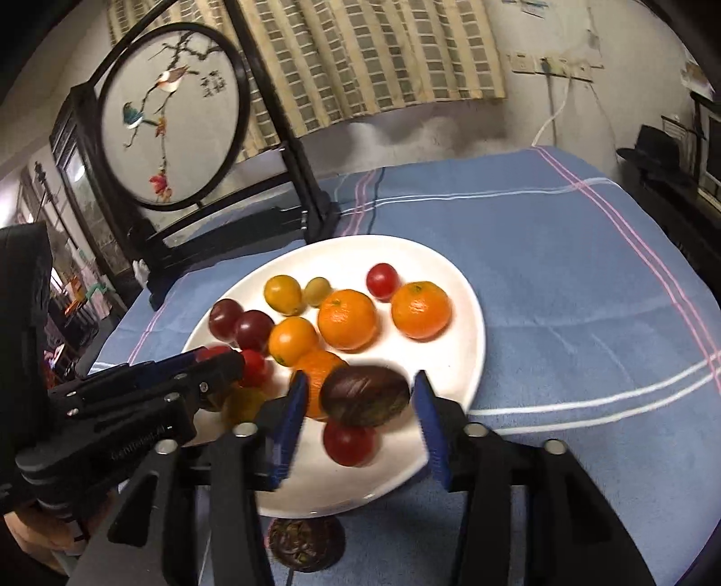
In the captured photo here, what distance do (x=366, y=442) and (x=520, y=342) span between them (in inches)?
5.05

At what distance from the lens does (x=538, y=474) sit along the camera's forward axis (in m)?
0.057

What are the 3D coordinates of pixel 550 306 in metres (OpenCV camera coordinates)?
(0.152, 0.000, 0.187)

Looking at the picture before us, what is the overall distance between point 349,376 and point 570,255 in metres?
0.246

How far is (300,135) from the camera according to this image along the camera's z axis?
731 millimetres

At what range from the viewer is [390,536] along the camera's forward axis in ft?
0.372

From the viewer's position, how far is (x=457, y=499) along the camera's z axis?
4.68 inches

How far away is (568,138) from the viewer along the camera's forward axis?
2.136 ft

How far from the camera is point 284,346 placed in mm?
194

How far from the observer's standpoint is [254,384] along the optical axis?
0.644 feet

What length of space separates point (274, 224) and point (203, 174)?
134mm

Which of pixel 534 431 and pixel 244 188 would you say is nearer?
pixel 534 431

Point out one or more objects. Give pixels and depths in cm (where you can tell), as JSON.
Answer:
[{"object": "blue striped cloth", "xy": [563, 279], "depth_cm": 19.9}, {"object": "round embroidered screen", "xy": [169, 121], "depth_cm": 24.9}, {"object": "checked curtain", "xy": [370, 58]}, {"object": "dark brown fruit", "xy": [365, 396], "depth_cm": 10.8}]

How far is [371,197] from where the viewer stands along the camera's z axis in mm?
417

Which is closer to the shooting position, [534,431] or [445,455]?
[445,455]

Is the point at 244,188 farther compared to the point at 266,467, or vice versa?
the point at 244,188

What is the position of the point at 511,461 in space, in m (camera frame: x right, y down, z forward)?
(0.045, 0.046, 0.065)

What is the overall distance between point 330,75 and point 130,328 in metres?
0.903
